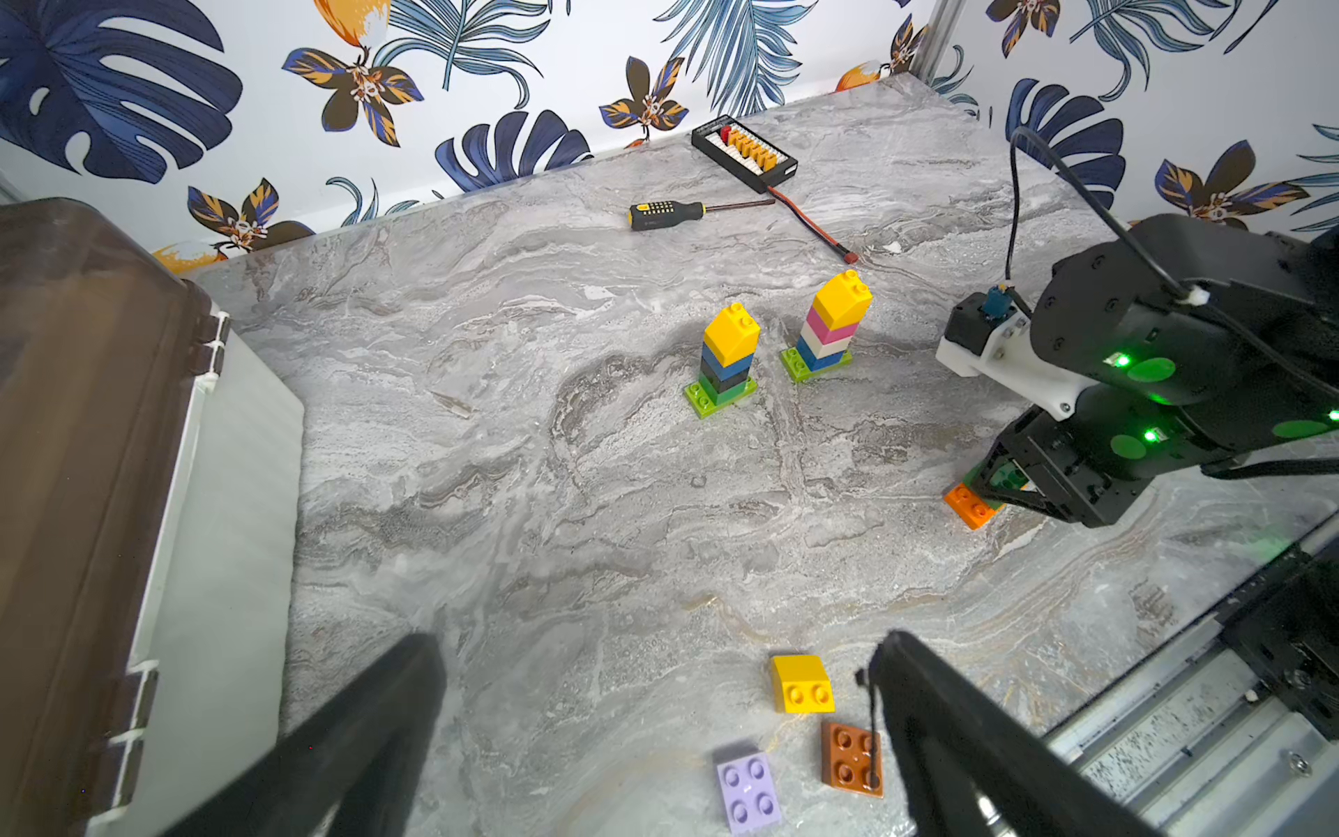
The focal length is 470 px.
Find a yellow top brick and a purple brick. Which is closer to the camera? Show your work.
Yellow top brick: pixel (844, 300), depth ≈ 39.6 cm
Purple brick: pixel (746, 774), depth ≈ 28.9 cm
Comparison: 28.9 < 39.6
Answer: purple brick
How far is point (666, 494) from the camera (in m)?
0.401
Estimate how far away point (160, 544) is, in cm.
23.9
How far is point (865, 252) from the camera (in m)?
0.560
